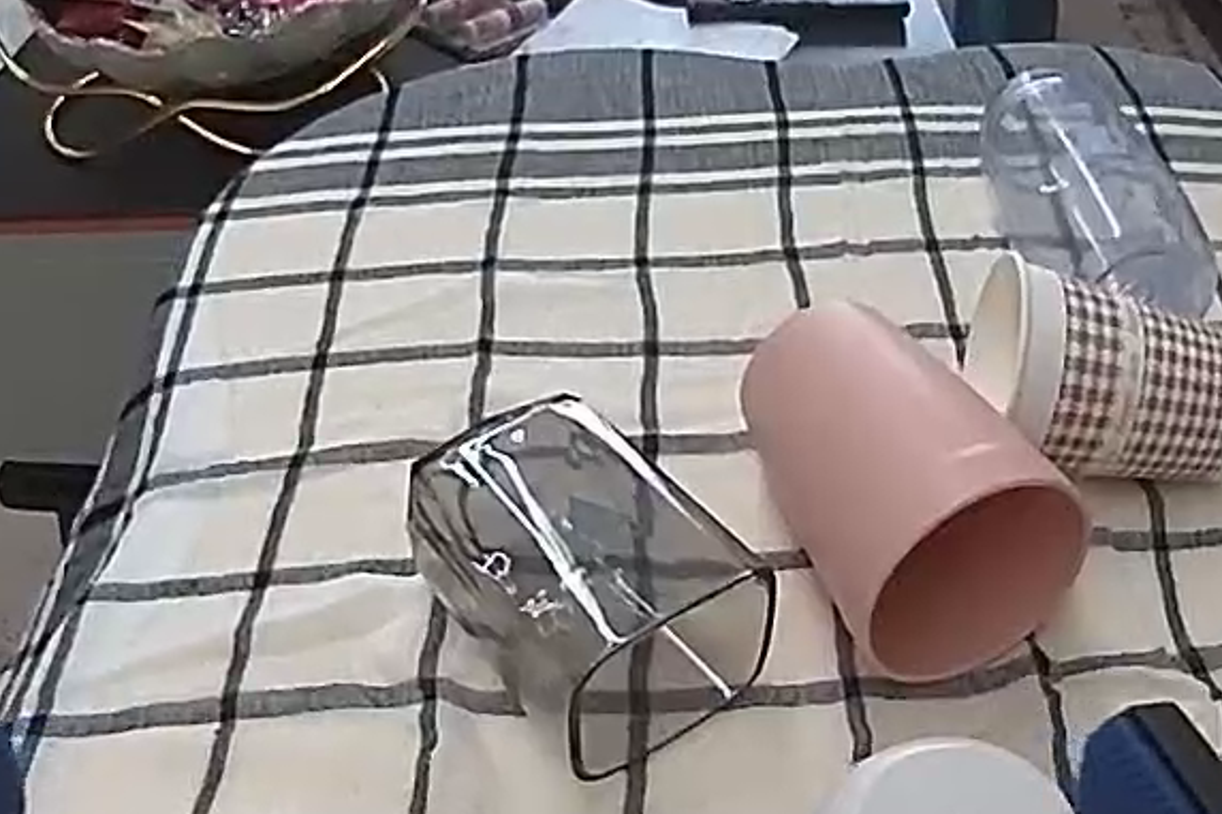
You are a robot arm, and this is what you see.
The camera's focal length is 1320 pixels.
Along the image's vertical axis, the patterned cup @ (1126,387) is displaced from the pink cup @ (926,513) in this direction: up.
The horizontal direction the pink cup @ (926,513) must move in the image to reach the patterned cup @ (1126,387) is right.
